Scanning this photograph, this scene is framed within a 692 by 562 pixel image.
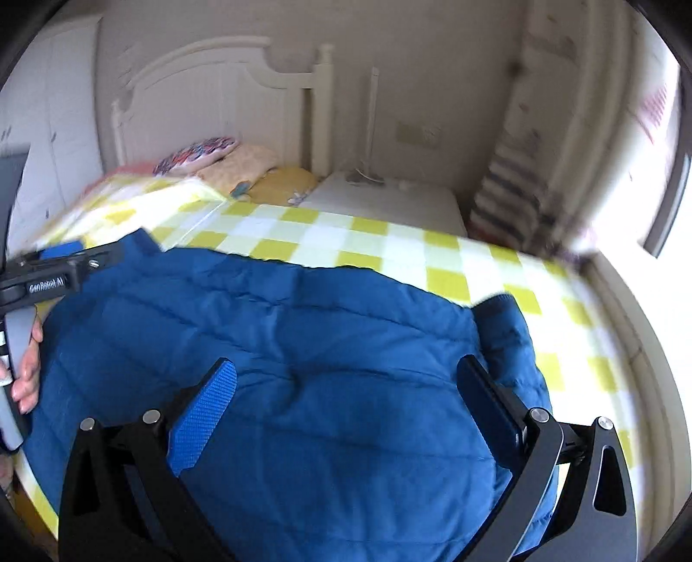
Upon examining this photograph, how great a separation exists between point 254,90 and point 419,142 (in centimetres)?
72.4

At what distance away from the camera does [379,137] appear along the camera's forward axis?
94.7 centimetres

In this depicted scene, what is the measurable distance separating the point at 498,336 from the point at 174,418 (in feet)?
0.704

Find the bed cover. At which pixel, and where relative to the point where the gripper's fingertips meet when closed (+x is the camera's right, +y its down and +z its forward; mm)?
[388, 251], offset (51, -80, 217)

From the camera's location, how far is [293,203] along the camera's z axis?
2.659 feet

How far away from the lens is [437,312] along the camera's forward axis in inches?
8.69

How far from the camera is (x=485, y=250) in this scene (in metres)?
0.369

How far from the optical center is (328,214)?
1.356 feet

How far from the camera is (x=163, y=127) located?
991 millimetres

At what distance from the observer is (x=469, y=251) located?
1.188 ft

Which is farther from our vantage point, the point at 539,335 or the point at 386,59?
the point at 386,59

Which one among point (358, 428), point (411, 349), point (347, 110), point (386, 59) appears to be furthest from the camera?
point (347, 110)

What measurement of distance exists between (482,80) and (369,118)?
48.8 cm

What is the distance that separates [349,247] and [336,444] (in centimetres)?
25.3

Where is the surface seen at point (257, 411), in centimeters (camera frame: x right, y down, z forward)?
(-5.9, 8.2, 15.1)

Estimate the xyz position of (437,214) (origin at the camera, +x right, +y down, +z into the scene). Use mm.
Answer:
(280, -222, 790)

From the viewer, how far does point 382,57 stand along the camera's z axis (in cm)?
72.6

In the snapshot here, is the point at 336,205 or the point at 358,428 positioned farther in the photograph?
the point at 336,205

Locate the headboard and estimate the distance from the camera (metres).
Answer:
[208,91], 0.862 metres
